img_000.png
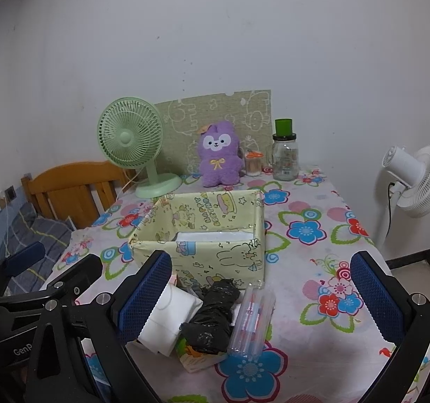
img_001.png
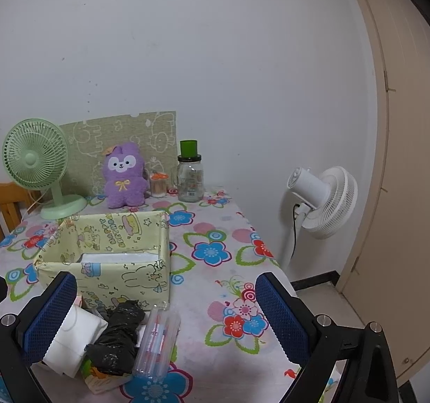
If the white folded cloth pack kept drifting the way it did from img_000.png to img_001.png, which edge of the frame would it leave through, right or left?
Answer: left
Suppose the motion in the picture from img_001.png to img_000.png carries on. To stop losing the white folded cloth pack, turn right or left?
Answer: right
